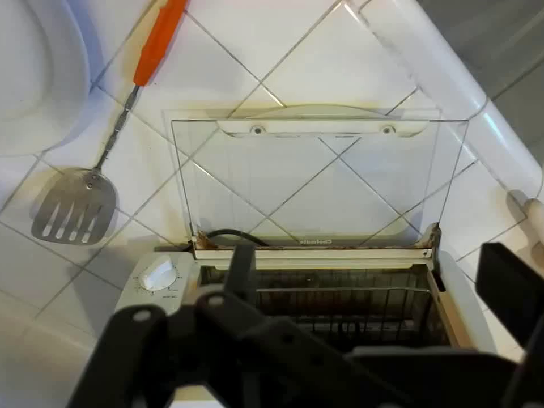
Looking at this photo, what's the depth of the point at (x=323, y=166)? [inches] ~17 inches.
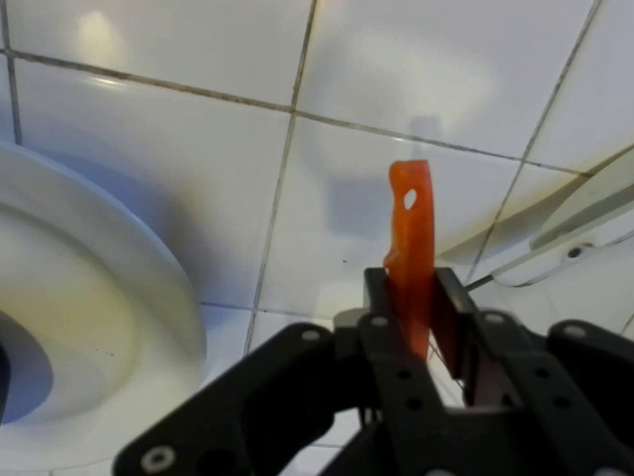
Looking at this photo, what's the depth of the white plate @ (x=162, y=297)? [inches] ~9 inches.
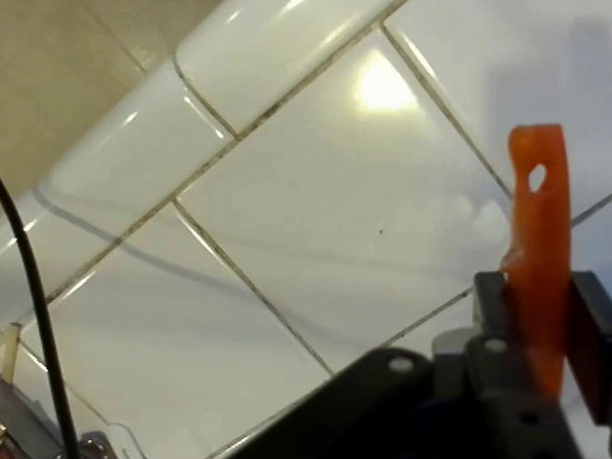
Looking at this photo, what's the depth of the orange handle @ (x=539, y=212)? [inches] ~6 inches.
